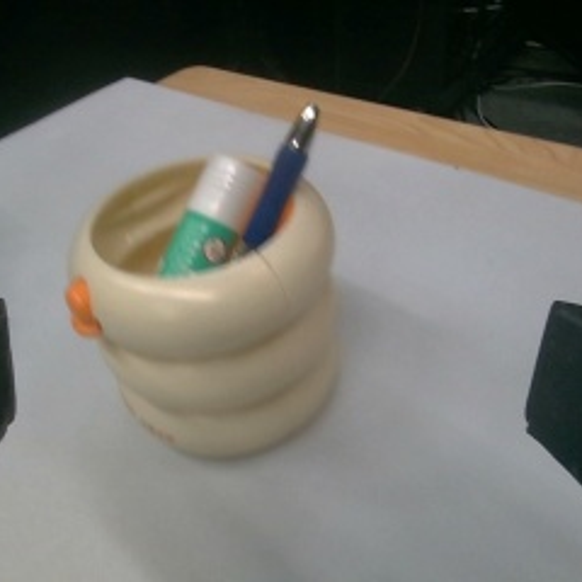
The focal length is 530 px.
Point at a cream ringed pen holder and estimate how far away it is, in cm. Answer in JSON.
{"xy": [217, 338], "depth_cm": 17.2}
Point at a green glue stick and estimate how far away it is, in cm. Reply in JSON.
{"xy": [221, 202], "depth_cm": 20.8}
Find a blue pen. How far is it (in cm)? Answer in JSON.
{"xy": [292, 156], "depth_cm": 18.7}
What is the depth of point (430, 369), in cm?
24.4
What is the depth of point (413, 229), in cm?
32.0
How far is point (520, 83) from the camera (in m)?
1.727
